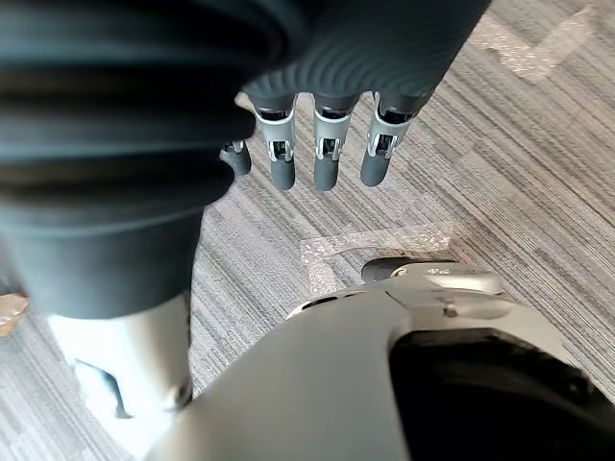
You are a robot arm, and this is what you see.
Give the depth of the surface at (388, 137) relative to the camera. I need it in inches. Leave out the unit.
5.7
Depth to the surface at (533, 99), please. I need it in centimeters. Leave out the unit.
56.4
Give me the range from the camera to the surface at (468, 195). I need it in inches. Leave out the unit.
22.5
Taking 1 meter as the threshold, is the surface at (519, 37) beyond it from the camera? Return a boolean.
False
